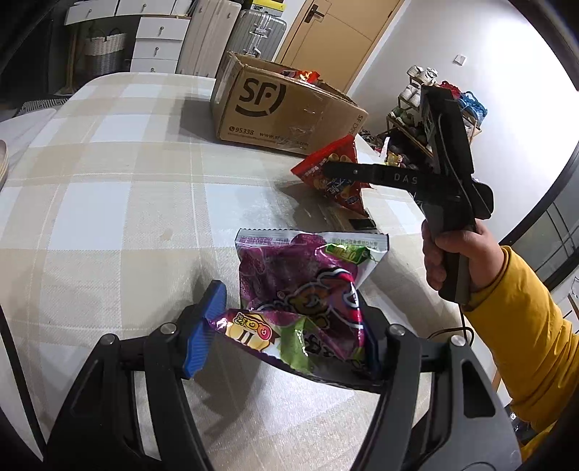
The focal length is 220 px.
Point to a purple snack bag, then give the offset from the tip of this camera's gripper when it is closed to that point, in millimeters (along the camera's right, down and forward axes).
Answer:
(300, 286), offset (6, -10, -38)

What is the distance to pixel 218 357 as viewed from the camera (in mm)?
121

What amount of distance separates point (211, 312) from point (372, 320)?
0.07 meters

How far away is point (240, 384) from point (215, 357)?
2.4 cm

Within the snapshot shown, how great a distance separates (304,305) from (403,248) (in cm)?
25.5

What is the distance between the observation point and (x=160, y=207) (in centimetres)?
17.3

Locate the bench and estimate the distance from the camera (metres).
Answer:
(109,217), 0.142 metres

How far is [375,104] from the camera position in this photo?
2.46 m

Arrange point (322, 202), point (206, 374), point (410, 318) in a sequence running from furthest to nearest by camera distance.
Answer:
1. point (322, 202)
2. point (410, 318)
3. point (206, 374)

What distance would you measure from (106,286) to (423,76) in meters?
2.47

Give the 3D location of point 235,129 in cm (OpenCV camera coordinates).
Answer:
(-6.7, -12.6, 25.4)

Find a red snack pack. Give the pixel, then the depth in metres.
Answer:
[330, 186], 0.255 metres

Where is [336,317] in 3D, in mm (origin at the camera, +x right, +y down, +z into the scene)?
(19, 35, 83)

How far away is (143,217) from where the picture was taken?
15.9cm

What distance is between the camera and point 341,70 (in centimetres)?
240.8

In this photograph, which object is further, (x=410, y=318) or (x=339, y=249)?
(x=410, y=318)

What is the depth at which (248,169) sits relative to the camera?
0.26m

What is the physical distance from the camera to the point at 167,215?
171 millimetres

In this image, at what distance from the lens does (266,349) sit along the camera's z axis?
7.6cm

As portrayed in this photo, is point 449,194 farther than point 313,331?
Yes
